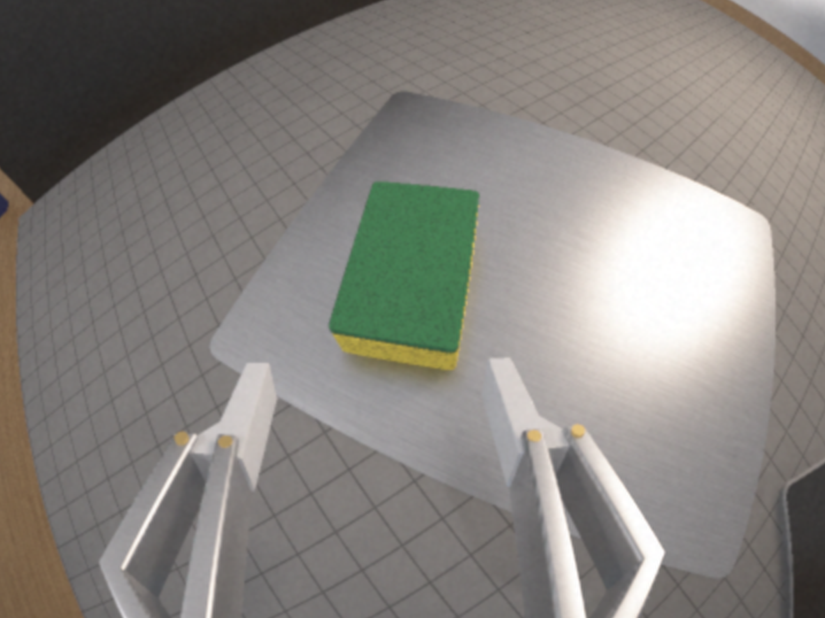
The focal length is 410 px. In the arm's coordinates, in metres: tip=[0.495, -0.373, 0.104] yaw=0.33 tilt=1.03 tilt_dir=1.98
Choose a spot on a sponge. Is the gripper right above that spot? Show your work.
Sponge: pixel (408, 275)
Spot straight below the gripper: (400, 424)
Gap right in the picture ≈ 0.010 m
Gap up in the picture ≈ 0.079 m
Picture right, in the arm's axes = (cos(yaw), sin(yaw)) = (cos(0.33), sin(0.33)) = (0.946, 0.324)
Picture up, in the arm's axes = (-sin(yaw), cos(yaw)) = (-0.324, 0.946)
Move = gap right × picture right + gap up × picture up = 0.010 × (0.946, 0.324) + 0.079 × (-0.324, 0.946) = (-0.016, 0.078) m
Target = tip + move = (0.495, -0.373) + (-0.016, 0.078) = (0.479, -0.295) m
Distance to move = √((-0.016)² + 0.078²) = 0.080 m
Lined up (within 0.02 m)? 0.080 ≥ 0.02, so no
